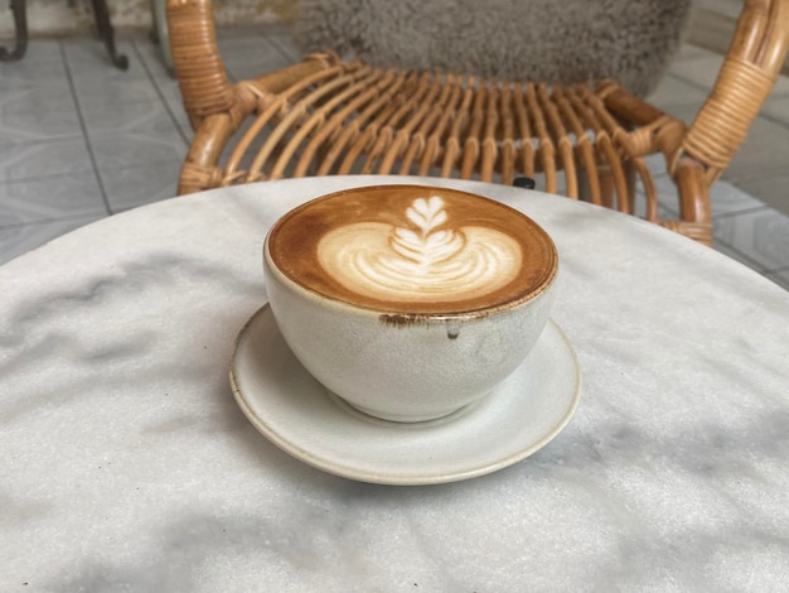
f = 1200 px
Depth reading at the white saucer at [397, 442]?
18.6 in.
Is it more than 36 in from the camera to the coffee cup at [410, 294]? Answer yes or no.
No.
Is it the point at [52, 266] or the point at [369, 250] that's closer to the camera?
The point at [369, 250].
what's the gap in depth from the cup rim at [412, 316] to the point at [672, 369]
4.0 in.
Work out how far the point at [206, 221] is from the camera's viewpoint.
25.4 in.
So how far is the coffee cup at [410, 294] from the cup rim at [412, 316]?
0.8 in.
